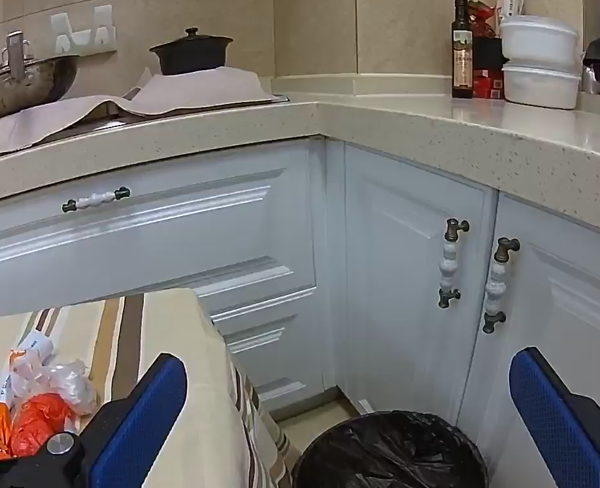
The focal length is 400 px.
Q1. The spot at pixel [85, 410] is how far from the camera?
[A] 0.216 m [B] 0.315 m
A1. B

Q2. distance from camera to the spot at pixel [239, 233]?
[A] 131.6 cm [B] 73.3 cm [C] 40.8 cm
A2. B

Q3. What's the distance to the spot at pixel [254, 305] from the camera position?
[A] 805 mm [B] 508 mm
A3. A

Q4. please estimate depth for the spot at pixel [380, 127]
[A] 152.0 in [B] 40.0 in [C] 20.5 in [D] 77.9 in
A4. C

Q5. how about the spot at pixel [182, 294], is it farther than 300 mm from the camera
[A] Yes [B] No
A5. A

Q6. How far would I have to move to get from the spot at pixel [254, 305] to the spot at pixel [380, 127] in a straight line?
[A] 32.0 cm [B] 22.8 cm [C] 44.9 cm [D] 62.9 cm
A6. C

